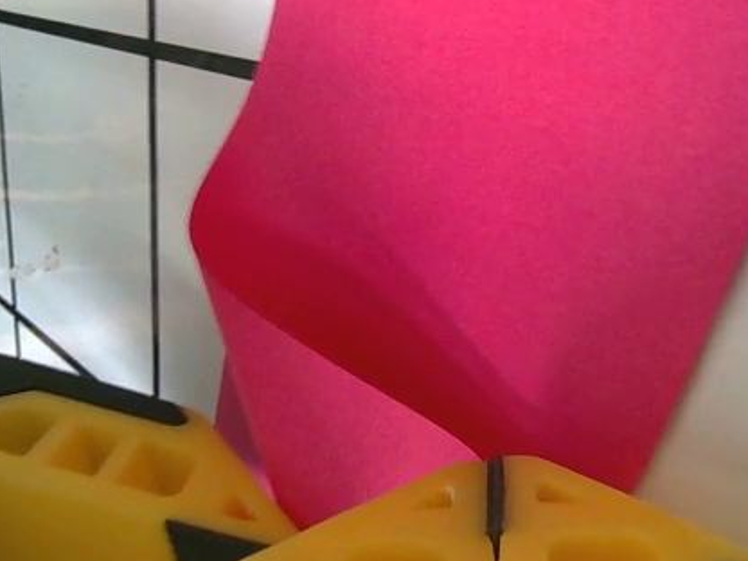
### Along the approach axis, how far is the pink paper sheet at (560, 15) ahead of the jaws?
28 millimeters

